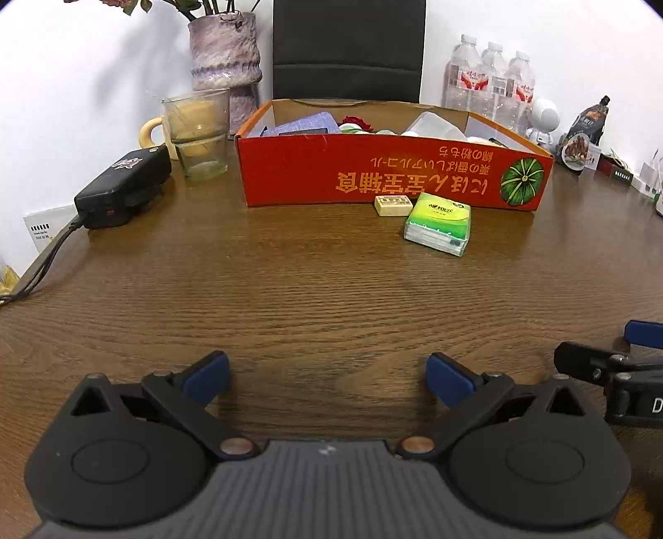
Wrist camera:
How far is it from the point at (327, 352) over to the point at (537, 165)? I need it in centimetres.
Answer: 27.8
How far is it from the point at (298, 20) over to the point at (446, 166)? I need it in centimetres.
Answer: 35.7
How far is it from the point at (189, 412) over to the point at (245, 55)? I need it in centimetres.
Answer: 53.5
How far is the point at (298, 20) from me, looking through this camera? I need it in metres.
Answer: 0.374
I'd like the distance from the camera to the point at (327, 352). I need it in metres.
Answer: 0.158
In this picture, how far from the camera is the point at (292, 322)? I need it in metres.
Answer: 0.172
